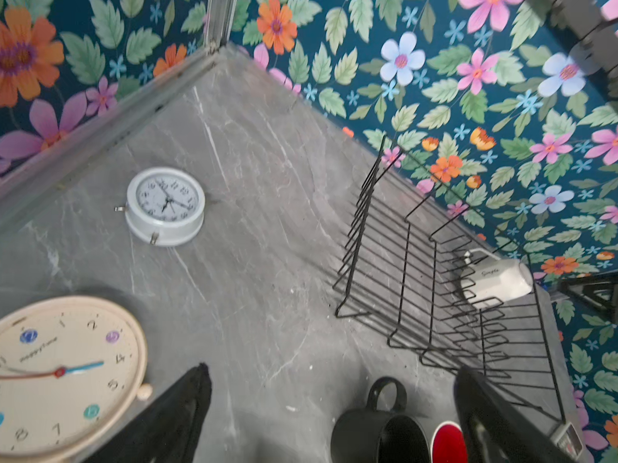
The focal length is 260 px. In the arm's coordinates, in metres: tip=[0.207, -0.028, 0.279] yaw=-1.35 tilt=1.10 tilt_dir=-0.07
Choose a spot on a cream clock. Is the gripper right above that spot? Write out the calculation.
Cream clock: at (53, 372)
Spot straight below the gripper: (210, 399)
Offset right in the image ≈ -0.136 m
Offset up in the image ≈ 0.017 m
Image right, in the arm's axes = (cos(yaw), sin(yaw)) = (cos(-1.35), sin(-1.35)) = (0.219, -0.976)
Image up, in the arm's axes = (-sin(yaw), cos(yaw)) = (0.976, 0.219)
Move = offset right · image right + offset up · image up = -0.136 · (0.219, -0.976) + 0.017 · (0.976, 0.219) = (-0.013, 0.136) m
Target = tip + move = (0.207, -0.028) + (-0.013, 0.136) = (0.194, 0.108) m
Length of the move = √((-0.013)² + 0.136²) = 0.137 m
Lined up (within 0.02 m)? 0.137 ≥ 0.02, so no
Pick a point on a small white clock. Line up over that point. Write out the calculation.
Small white clock: at (165, 206)
Spot straight below the gripper: (210, 399)
Offset right in the image ≈ -0.100 m
Offset up in the image ≈ 0.188 m
Image right, in the arm's axes = (cos(yaw), sin(yaw)) = (cos(-1.35), sin(-1.35)) = (0.219, -0.976)
Image up, in the arm's axes = (-sin(yaw), cos(yaw)) = (0.976, 0.219)
Move = offset right · image right + offset up · image up = -0.100 · (0.219, -0.976) + 0.188 · (0.976, 0.219) = (0.162, 0.139) m
Target = tip + move = (0.207, -0.028) + (0.162, 0.139) = (0.369, 0.111) m
Length of the move = √(0.162² + 0.139²) = 0.213 m
Lined up before moving (within 0.02 m)? 0.213 ≥ 0.02, so no
